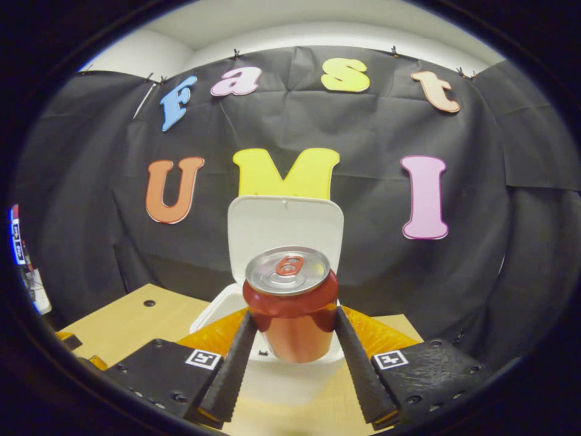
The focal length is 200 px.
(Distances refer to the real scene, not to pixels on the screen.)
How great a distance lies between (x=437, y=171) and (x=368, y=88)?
44.0cm

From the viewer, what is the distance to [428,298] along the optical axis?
52.3cm

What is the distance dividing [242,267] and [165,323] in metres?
0.487

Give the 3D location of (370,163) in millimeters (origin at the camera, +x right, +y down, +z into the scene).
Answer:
(251, -198, 559)

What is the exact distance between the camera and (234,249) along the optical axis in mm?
333

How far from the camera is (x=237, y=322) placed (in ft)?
0.366

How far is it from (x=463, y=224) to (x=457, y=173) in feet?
0.658

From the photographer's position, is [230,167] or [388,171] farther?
[230,167]

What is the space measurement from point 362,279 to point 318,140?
53.8cm

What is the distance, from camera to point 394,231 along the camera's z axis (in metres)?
0.538

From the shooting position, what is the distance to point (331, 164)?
22.97 inches

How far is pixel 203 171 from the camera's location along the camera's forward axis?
654mm

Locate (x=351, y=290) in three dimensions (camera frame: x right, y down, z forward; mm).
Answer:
(202, 276, 582)

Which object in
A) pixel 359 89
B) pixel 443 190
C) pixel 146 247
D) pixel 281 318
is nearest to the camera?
pixel 281 318

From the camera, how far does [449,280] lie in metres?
0.495

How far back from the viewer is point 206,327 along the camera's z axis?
0.100 metres

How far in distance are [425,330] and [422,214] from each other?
1.847 feet

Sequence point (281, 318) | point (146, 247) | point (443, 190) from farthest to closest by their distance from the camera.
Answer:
1. point (146, 247)
2. point (443, 190)
3. point (281, 318)

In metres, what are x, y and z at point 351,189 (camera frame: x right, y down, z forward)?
(0.188, -0.100, 0.574)

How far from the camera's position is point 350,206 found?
0.576 m

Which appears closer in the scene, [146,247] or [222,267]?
[222,267]

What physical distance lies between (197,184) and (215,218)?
0.166 metres

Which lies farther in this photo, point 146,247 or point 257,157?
point 146,247
